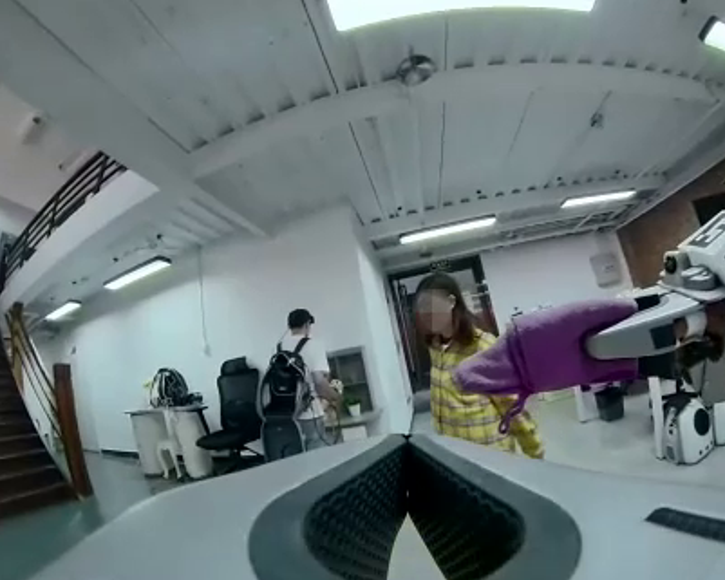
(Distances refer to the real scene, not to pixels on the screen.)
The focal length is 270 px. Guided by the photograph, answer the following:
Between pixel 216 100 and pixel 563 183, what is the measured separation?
403.2 centimetres

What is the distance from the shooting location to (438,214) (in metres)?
3.42

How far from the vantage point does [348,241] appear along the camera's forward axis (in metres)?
2.77

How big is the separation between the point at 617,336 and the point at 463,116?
7.624ft

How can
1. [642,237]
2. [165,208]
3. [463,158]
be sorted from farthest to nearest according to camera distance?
1. [642,237]
2. [463,158]
3. [165,208]

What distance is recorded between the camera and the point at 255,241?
3037 mm

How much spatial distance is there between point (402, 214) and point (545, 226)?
2591 millimetres

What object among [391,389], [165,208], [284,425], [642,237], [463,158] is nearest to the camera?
[284,425]

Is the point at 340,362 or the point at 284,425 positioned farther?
the point at 340,362

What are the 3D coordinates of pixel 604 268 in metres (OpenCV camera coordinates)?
(4.299, -0.440, 3.738)

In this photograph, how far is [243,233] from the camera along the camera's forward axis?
10.181 ft

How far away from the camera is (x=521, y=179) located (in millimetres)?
2919

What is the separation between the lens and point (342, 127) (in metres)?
1.90

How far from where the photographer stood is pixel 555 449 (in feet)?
5.86

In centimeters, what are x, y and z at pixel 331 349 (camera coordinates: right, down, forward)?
(-29.9, 56.5, 258.2)

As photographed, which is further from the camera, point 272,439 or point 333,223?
point 333,223

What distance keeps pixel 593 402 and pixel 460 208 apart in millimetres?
2830

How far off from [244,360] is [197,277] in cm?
125.9

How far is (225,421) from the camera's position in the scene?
99.24 inches

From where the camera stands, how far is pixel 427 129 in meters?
2.02

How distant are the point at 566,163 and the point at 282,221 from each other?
342.7 cm

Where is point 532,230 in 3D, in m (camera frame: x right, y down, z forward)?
(2.825, -1.046, 3.993)

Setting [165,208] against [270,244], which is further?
[270,244]
